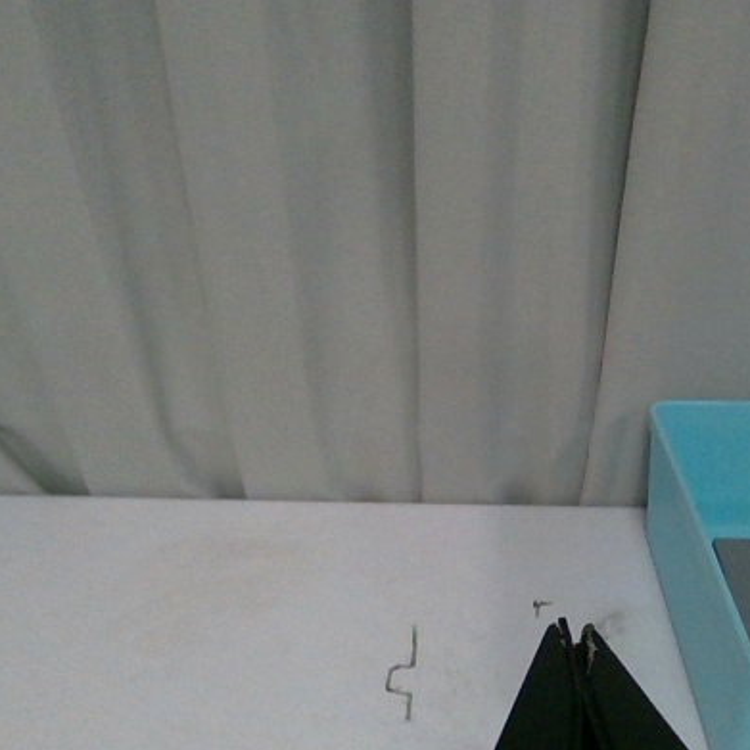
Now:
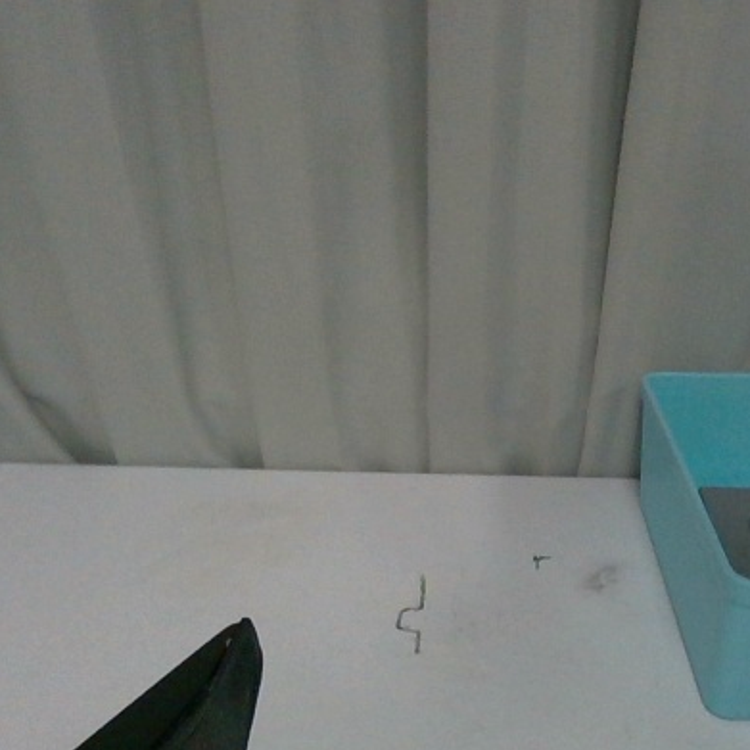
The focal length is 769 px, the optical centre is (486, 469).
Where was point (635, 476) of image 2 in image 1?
[642, 506]
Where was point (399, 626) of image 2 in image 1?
[389, 687]
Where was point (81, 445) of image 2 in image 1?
[50, 475]
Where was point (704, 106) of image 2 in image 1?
[722, 115]
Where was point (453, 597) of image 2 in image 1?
[447, 651]
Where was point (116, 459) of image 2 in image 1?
[87, 489]
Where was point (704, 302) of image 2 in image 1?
[718, 325]
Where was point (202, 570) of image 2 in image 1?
[176, 620]
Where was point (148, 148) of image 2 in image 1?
[105, 164]
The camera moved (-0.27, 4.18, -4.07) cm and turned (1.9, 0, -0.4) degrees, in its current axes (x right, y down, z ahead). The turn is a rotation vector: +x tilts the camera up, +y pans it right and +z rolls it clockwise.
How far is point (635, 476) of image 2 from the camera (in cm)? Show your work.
Match in image 1: (642, 506)
Lens distortion: small
With the camera's turn undone = (642, 506) rotated by (-1.9, 0, 0.4) degrees = (642, 533)
Shift in y = 533 - 476 = 57 px
Pixels from centre = 533 - 469 = 64 px
Depth = (focal length × move down - pixels from centre × move ahead) / shift = (769 × 4.18 - 64 × (-4.07)) / 57 = (3214.42 - (-260.48)) / 57 = 3474.9 / 57 = 61.0 cm
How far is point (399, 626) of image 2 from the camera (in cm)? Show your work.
Match in image 1: (389, 687)
Lens distortion: small
With the camera's turn undone = (389, 687) rotated by (-1.9, 0, 0.4) degrees = (386, 714)
Shift in y = 714 - 626 = 88 px
Pixels from centre = 714 - 469 = 245 px
Depth = (focal length × move down - pixels from centre × move ahead) / shift = (769 × 4.18 - 245 × (-4.07)) / 88 = (3214.42 - (-997.15)) / 88 = 4211.57 / 88 = 47.9 cm
